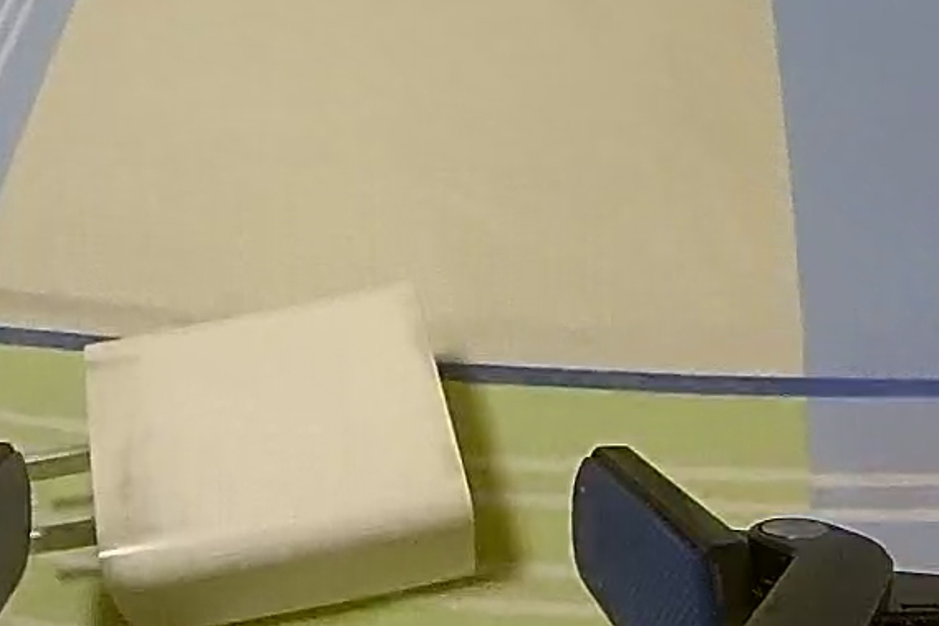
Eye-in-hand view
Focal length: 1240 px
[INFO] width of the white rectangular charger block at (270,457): 5.0 cm.
